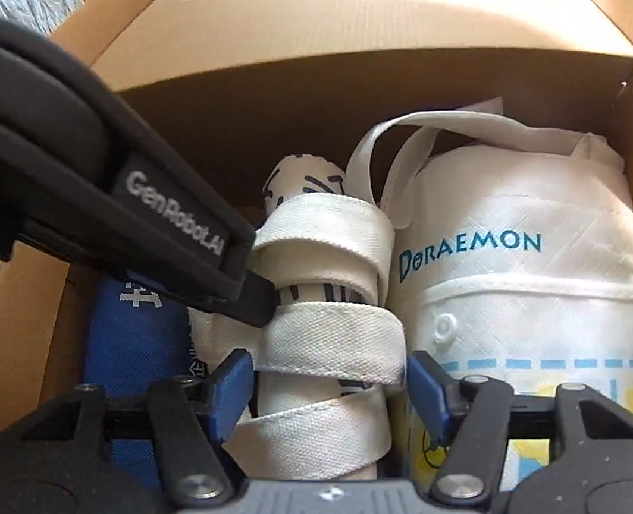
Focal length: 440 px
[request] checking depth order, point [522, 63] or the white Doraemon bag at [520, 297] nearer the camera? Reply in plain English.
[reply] The white Doraemon bag at [520, 297], I think.
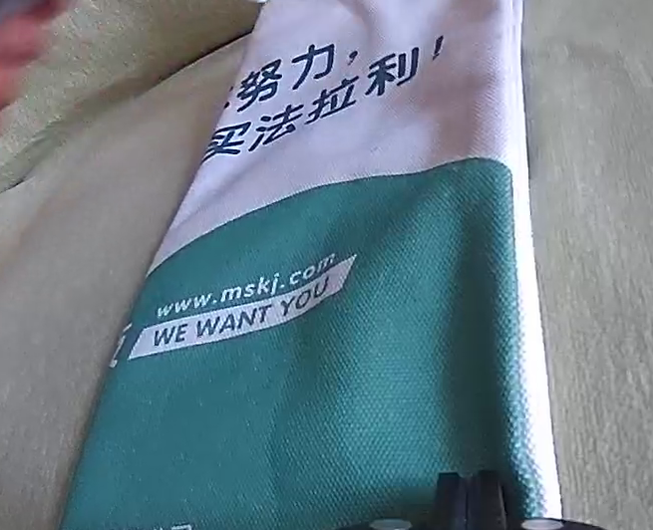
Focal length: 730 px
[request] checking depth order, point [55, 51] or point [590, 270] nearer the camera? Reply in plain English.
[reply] Point [590, 270], I think.
